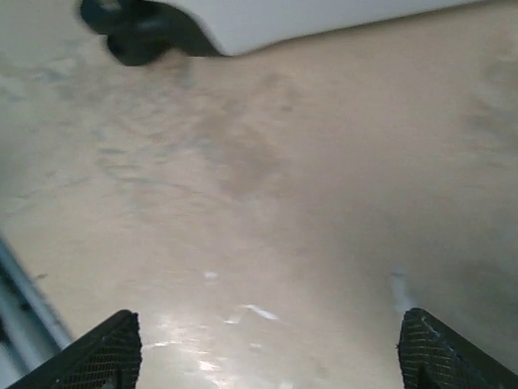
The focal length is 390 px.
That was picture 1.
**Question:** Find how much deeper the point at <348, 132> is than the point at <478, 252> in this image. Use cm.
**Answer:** 3.9 centimeters

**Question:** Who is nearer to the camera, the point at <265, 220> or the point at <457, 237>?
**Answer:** the point at <457, 237>

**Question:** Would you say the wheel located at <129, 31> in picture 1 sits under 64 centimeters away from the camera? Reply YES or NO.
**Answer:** YES

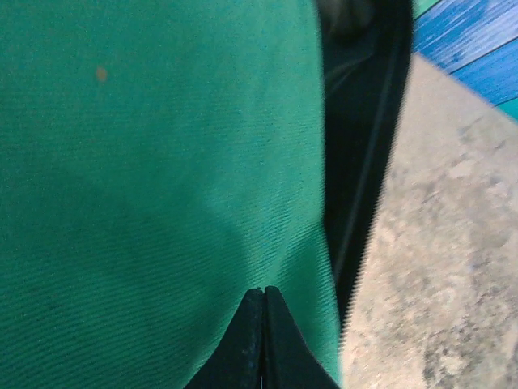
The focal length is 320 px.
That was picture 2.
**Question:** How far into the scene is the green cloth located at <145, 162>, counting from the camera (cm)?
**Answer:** 10.2 centimeters

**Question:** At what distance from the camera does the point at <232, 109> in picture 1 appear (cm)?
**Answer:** 26.4 centimeters

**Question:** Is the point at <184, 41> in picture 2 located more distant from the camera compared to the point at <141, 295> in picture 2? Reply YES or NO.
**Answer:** YES

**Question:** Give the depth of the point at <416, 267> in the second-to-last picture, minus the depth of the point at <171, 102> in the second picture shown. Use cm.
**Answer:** 9.3 centimeters

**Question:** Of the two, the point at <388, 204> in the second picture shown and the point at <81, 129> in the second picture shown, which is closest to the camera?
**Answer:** the point at <81, 129> in the second picture shown

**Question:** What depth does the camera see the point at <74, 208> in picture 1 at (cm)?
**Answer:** 28.0 centimeters

